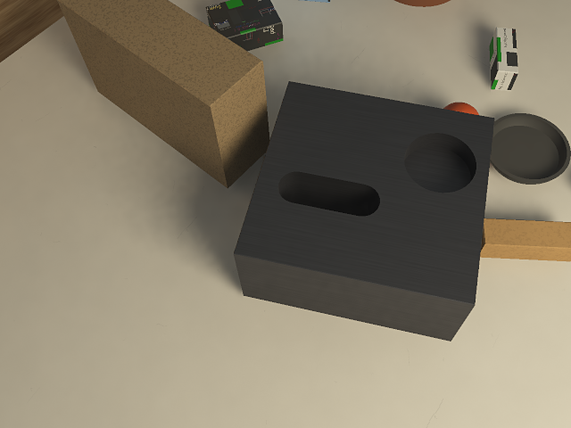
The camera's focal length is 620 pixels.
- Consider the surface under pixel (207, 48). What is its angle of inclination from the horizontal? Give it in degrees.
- approximately 0 degrees
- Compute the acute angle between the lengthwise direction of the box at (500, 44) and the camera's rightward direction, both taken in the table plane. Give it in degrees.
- approximately 82 degrees
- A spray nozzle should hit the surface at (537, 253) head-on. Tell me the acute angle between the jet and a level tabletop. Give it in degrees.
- approximately 0 degrees
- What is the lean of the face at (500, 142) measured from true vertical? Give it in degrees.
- approximately 90 degrees
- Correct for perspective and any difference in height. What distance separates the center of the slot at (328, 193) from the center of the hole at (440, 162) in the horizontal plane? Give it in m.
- approximately 0.085 metres
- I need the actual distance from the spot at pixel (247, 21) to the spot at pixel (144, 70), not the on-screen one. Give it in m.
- approximately 0.159 metres
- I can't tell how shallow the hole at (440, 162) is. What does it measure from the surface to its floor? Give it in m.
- approximately 0.018 metres
